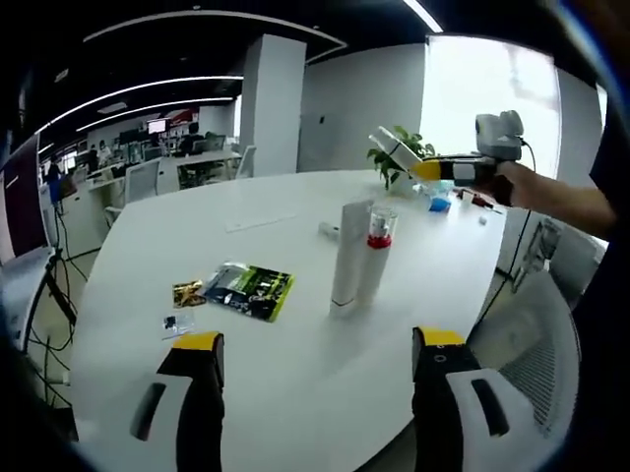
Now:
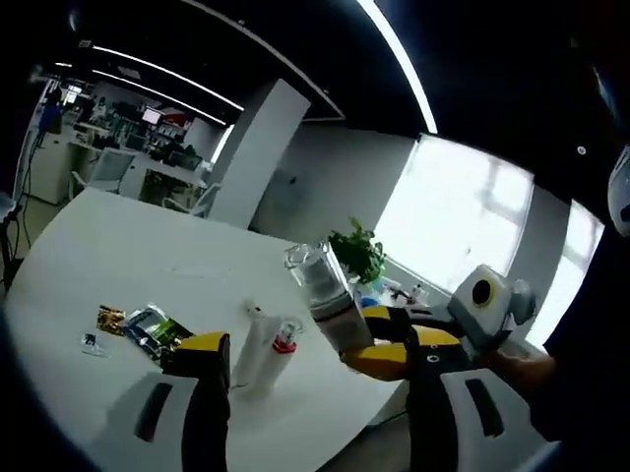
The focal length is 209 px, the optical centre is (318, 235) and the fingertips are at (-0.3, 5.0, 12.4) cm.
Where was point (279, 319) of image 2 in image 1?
[366, 209]
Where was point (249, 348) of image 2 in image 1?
[344, 259]
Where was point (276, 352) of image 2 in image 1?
[373, 249]
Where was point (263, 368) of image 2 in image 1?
[364, 271]
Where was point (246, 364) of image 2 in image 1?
[345, 278]
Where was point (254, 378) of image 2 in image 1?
[356, 288]
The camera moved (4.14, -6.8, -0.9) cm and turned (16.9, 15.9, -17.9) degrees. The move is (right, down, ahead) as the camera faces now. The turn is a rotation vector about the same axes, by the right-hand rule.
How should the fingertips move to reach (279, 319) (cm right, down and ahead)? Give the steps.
Same point in image 1: (366, 209)
Lens distortion: too large to triangulate
Estimated depth ~ 26.6 cm
Right of the camera ~ -5.4 cm
Down from the camera ~ 11.4 cm
From the fingertips = (right, down, depth) - fingertips = (-5.4, 11.4, 26.6) - (-0.3, 5.0, 12.4) = (-5.1, 6.4, 14.2) cm
Would closing now pinch that exact spot? no
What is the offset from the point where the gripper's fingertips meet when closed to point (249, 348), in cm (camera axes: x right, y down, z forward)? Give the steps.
Same point in image 1: (344, 259)
Lens distortion: too large to triangulate
Estimated depth ~ 24.3 cm
Right of the camera ~ -9.5 cm
Down from the camera ~ 15.4 cm
From the fingertips = (right, down, depth) - fingertips = (-9.5, 15.4, 24.3) - (-0.3, 5.0, 12.4) = (-9.2, 10.4, 11.9) cm
Would closing now pinch that exact spot? no
